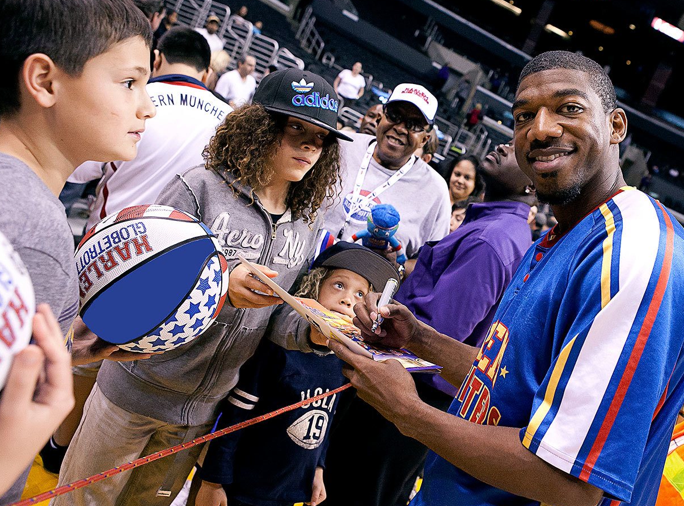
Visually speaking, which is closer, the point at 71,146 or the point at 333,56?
the point at 71,146

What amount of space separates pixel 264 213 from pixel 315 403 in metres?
0.80

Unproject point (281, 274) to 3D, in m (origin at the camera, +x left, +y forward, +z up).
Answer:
(0.23, 2.14, -0.08)

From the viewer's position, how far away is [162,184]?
2643 mm

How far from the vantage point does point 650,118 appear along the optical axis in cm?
2095

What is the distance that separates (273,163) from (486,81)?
1966 cm

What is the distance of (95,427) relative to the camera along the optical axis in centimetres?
200

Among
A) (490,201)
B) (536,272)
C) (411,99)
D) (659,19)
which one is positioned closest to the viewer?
(536,272)

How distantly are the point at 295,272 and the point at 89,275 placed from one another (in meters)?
0.85

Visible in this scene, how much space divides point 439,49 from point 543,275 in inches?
831

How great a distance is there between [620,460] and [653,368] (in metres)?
0.19

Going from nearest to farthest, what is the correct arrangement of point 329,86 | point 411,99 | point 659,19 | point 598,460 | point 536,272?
point 598,460 < point 536,272 < point 329,86 < point 411,99 < point 659,19

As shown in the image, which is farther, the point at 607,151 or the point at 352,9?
the point at 352,9

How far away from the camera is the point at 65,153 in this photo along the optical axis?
1.18 m

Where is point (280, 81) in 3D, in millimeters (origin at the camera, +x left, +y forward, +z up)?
(226, 2085, 630)

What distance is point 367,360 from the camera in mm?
1468

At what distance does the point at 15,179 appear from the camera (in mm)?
965

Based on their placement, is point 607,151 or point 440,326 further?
point 440,326

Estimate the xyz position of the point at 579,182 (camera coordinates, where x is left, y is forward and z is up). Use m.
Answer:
(-0.62, 1.47, 0.18)

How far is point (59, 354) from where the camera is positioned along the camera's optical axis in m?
0.82

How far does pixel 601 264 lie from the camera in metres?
1.15

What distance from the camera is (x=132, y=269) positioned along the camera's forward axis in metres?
1.51

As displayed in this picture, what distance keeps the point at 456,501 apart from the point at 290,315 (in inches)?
39.2
